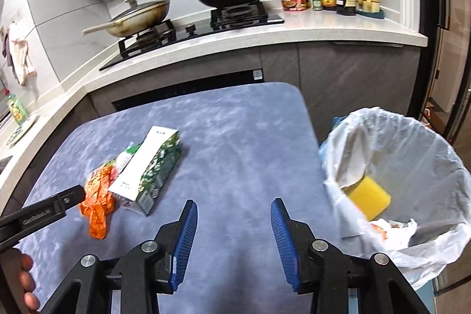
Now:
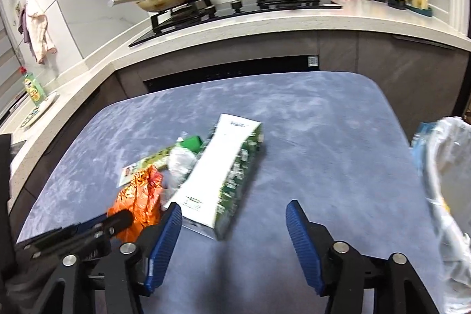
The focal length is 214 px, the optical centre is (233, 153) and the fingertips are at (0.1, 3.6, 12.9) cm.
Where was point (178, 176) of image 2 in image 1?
[119, 172]
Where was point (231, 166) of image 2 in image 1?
[151, 161]
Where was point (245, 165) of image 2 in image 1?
[162, 160]
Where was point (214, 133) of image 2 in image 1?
[144, 140]
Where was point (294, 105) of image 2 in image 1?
[217, 115]
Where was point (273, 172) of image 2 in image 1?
[189, 167]
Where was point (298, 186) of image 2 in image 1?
[205, 176]
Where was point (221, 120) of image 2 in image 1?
[151, 131]
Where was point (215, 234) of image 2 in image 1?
[142, 210]
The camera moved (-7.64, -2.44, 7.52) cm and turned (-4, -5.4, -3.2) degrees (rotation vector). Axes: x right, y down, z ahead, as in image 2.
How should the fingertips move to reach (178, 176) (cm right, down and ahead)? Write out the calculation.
Same point in image 1: (119, 172)
Lens distortion: too large to triangulate
Depth by eye ~ 21.2 cm
Right of the camera ~ -5.7 cm
Down from the camera ~ 2.4 cm
Offset = (right, down, depth) - fingertips = (-5.7, 2.4, 21.2) - (0.1, 3.6, 12.9) = (-5.8, -1.2, 8.3) cm
Between the fingers? no
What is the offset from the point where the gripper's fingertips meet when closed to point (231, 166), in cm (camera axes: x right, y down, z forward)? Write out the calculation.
Same point in image 1: (151, 161)
Lens distortion: too large to triangulate
Depth by eye ~ 18.4 cm
Right of the camera = (x - centre x) * depth / focal length = (231 - 233) * 18.4 / 214 = -0.2 cm
Down from the camera = (y - centre y) * depth / focal length = (166 - 153) * 18.4 / 214 = 1.1 cm
Offset = (right, down, depth) - fingertips = (-0.2, 1.1, 18.4) - (0.1, 3.6, 12.9) = (-0.3, -2.5, 5.5) cm
Between the fingers? no
